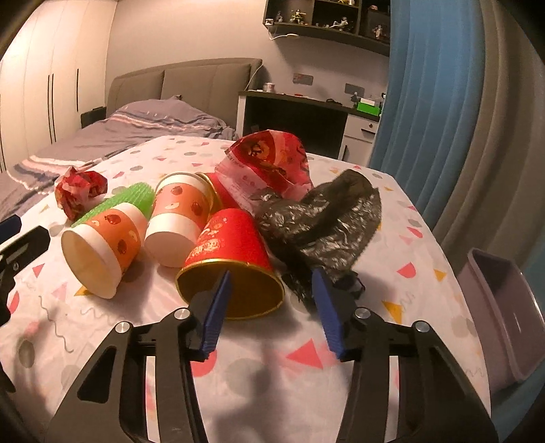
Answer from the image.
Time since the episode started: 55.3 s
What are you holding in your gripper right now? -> You don't appear to be holding anything.
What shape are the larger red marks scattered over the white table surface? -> Triangles
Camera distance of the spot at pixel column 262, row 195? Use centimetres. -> 21.2 cm
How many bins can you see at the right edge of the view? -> There is one bin.
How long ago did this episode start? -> 55.3 seconds ago
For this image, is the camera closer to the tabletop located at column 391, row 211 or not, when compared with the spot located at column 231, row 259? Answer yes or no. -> no
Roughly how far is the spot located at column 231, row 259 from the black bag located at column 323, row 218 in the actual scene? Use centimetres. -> 6.9 cm
